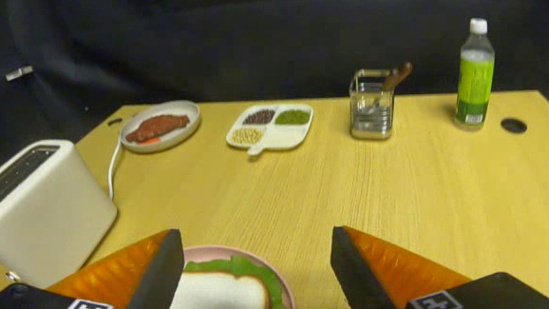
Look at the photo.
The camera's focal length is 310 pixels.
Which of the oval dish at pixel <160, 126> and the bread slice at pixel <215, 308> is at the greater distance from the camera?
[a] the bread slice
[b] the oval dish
b
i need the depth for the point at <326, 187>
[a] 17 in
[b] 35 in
a
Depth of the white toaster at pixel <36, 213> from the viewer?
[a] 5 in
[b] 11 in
b
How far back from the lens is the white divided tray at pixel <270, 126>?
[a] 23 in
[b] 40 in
a
